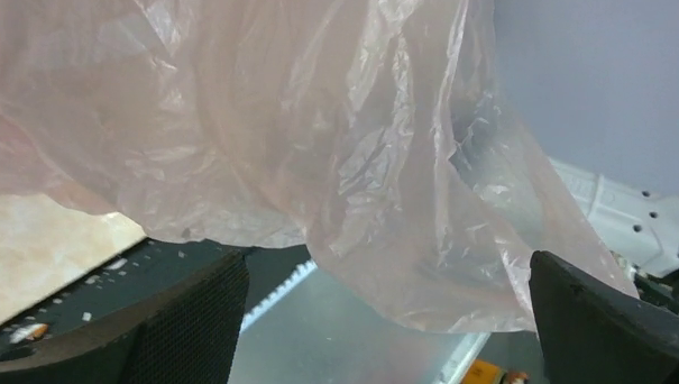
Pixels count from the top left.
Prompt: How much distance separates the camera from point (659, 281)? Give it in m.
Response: Approximately 0.399 meters.

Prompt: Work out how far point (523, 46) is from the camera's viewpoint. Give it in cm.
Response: Around 68.8 centimeters.

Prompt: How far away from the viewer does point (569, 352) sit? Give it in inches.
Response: I'd estimate 4.3 inches.

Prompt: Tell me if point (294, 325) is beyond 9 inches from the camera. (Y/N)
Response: Y

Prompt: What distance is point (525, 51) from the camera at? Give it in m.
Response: That's 0.690 meters.

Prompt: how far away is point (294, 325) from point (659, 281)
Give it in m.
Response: It comes to 0.356 meters.

